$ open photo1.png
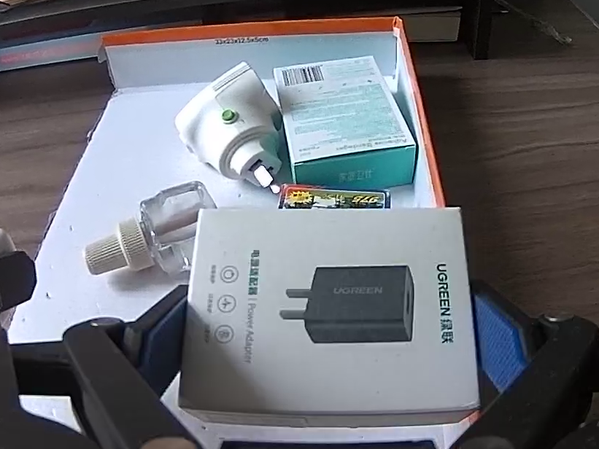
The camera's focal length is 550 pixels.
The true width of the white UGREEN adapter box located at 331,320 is 67 mm.
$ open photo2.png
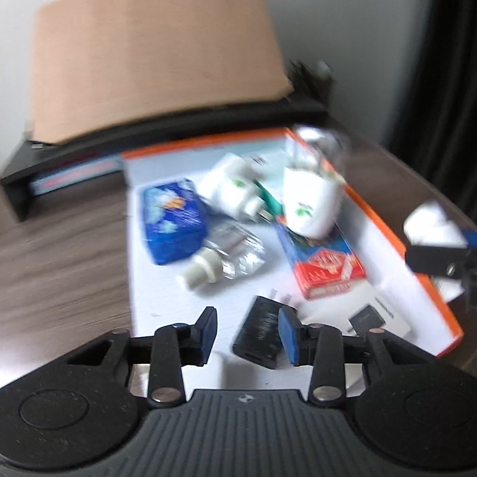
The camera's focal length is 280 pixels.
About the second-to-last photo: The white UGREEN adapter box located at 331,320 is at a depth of 122 mm.
